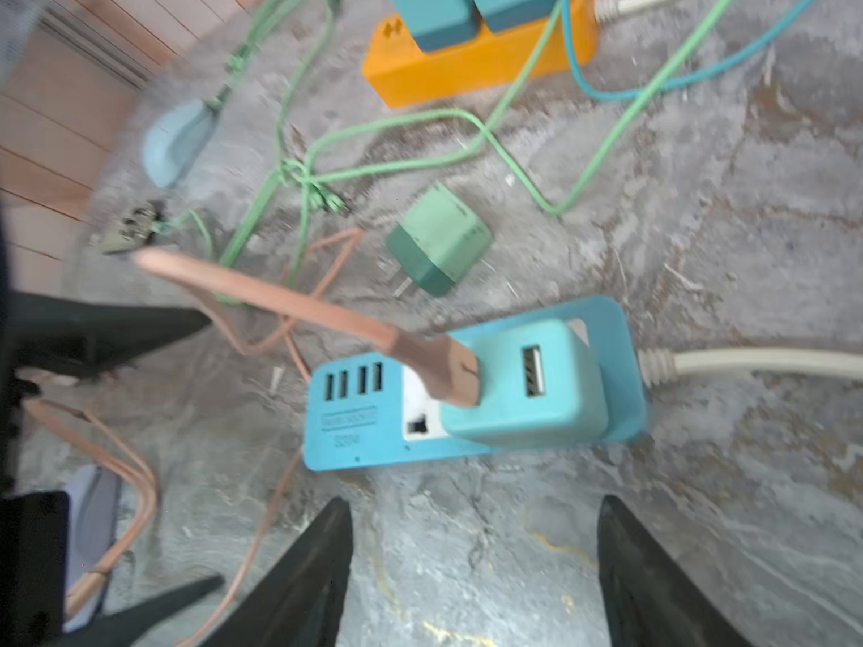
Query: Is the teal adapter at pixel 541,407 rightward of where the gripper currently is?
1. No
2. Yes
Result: 2
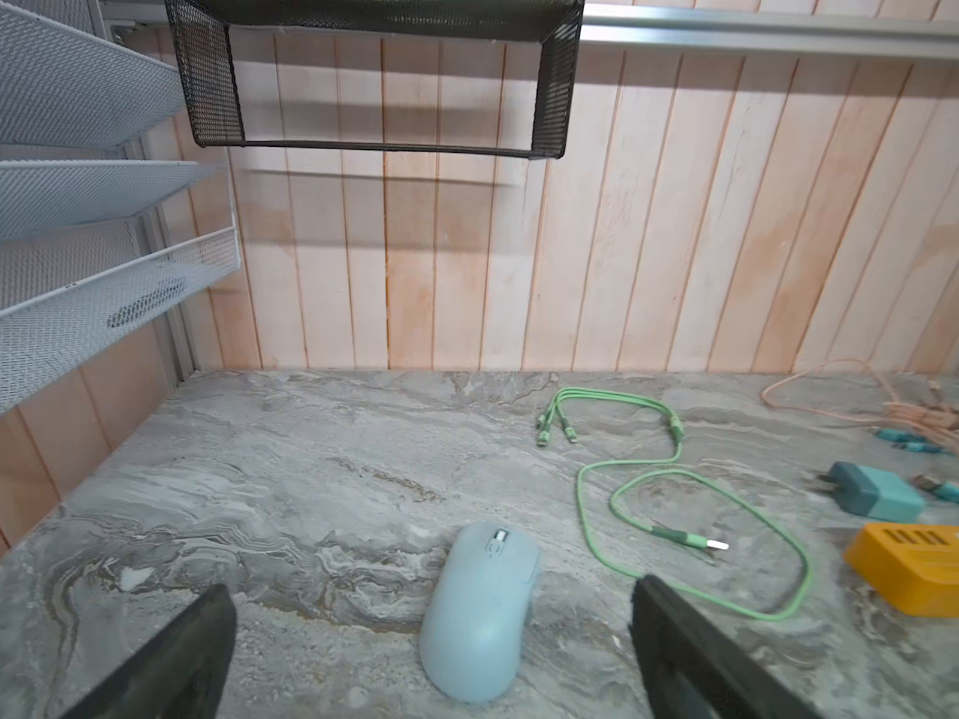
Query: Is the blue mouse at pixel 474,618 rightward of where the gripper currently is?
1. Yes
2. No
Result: 1
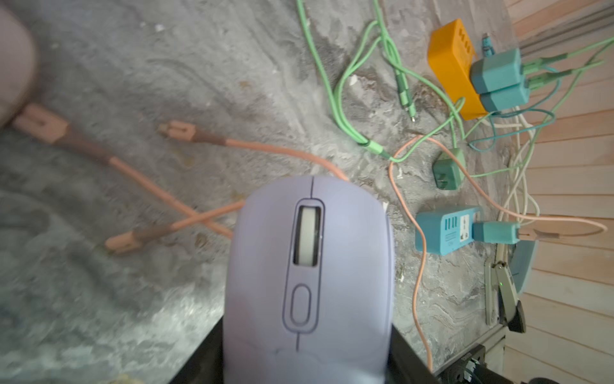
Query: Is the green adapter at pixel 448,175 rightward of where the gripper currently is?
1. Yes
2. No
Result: 1
